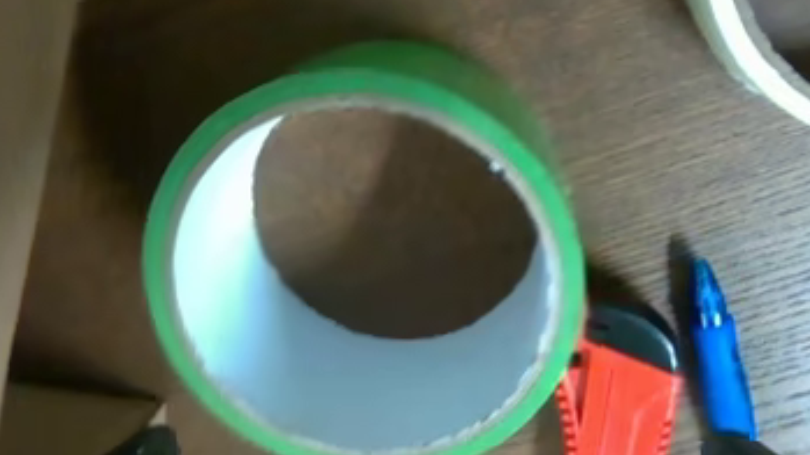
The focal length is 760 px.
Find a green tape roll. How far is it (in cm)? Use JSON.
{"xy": [367, 407], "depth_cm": 17.7}
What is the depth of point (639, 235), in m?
0.196
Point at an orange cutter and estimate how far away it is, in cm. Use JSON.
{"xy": [620, 384], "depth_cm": 19.2}
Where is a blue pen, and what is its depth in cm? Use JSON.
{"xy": [713, 326], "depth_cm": 19.2}
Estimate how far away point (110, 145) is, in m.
0.201
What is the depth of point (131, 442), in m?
0.085
